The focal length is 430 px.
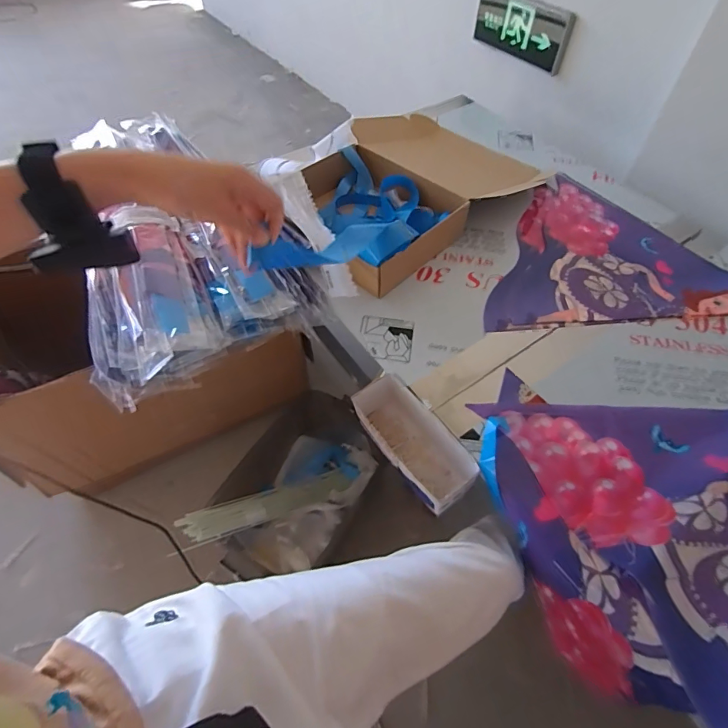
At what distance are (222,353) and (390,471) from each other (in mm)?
467

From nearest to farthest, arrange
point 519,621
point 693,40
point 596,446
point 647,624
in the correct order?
1. point 647,624
2. point 596,446
3. point 519,621
4. point 693,40

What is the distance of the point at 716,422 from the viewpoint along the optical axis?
0.644m

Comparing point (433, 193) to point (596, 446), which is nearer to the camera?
point (596, 446)

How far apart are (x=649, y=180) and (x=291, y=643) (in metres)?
1.325

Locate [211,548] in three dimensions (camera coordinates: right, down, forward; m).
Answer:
(-0.270, 0.326, 0.802)

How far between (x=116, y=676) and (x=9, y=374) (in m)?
0.744

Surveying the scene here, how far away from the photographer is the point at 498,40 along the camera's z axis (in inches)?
51.63

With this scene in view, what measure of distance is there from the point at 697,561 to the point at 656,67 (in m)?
1.162

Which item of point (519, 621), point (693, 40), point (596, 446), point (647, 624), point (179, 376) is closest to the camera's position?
point (647, 624)

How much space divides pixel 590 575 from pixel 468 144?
103.8 cm

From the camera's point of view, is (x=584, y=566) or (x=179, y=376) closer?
(x=584, y=566)

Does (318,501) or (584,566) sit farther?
(318,501)

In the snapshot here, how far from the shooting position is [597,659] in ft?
1.857

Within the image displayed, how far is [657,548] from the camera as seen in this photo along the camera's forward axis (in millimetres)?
538

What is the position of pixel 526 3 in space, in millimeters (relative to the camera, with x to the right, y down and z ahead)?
(475, -1056, 1201)

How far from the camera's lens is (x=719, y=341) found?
0.743m

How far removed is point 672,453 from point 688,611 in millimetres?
210

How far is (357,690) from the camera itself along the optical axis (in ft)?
1.516

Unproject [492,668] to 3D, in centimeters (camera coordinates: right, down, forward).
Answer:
(24.5, 57.3, 83.4)

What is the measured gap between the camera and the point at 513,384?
688 millimetres

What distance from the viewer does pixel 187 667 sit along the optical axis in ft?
1.248

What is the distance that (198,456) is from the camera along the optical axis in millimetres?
1120
